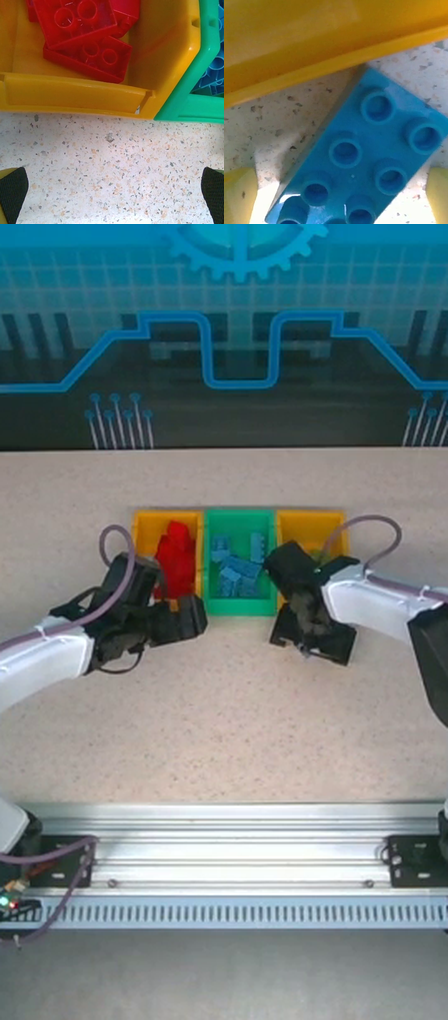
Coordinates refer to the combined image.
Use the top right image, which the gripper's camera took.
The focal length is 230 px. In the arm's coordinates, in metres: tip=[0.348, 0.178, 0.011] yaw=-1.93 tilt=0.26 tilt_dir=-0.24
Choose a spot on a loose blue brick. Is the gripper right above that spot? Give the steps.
Loose blue brick: at (361, 156)
Spot straight below the gripper: (342, 179)
Gap right in the picture ≈ 0.006 m
Gap up in the picture ≈ 0.021 m
Picture right, in the arm's axes = (cos(yaw), sin(yaw)) = (cos(-1.93), sin(-1.93)) = (-0.352, -0.936)
Picture up, in the arm's axes = (-sin(yaw), cos(yaw)) = (0.936, -0.352)
Move = gap right × picture right + gap up × picture up = 0.006 × (-0.352, -0.936) + 0.021 × (0.936, -0.352) = (0.018, -0.013) m
Target = tip + move = (0.348, 0.178) + (0.018, -0.013) = (0.366, 0.165) m
Length of the move = √(0.018² + (-0.013)²) = 0.022 m
Lined up (within 0.02 m)? 0.022 ≥ 0.02, so no
